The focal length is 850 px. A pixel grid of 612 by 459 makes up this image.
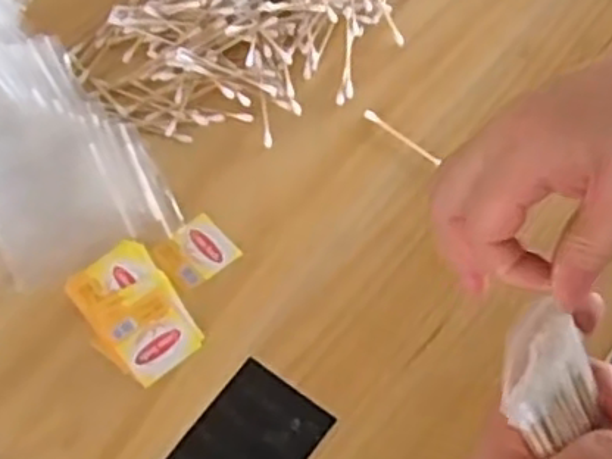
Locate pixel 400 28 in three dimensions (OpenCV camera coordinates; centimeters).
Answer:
(6.9, -14.6, 61.9)

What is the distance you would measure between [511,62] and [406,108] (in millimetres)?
92

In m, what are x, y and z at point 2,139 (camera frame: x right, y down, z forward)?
(-0.190, -0.057, 0.541)

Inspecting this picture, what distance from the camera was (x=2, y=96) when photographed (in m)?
0.552

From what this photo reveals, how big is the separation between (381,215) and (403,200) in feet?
0.057

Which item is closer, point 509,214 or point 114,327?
point 509,214

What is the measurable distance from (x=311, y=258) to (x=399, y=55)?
0.576 ft

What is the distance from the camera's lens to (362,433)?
0.464 meters

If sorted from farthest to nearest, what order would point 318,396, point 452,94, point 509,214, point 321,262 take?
point 452,94
point 321,262
point 318,396
point 509,214

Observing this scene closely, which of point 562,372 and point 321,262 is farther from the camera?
point 321,262

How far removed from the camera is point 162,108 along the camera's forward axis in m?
0.573

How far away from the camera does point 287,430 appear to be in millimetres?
463

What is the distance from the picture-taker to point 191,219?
1.747 ft

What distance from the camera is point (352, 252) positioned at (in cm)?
52.9

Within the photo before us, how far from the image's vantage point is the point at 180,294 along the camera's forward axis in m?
0.500

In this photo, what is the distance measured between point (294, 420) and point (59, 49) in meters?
0.296

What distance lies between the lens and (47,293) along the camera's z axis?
0.501 m

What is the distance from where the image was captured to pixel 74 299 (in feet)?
1.617

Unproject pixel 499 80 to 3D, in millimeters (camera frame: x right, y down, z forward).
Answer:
(137, -106, 601)

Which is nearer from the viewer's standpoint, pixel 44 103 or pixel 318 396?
pixel 318 396

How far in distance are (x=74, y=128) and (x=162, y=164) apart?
60 millimetres

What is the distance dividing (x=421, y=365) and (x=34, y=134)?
0.281 metres

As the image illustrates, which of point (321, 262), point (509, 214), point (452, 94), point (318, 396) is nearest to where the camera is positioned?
point (509, 214)
